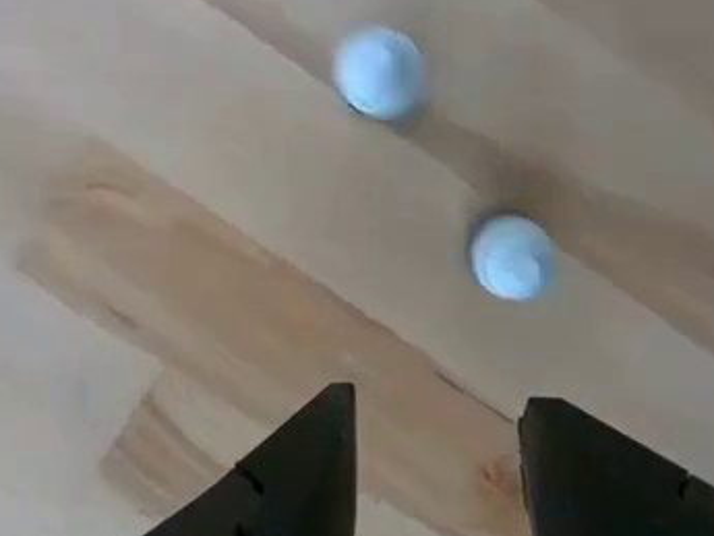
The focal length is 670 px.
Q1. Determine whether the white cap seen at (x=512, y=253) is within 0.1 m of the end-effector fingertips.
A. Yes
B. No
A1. A

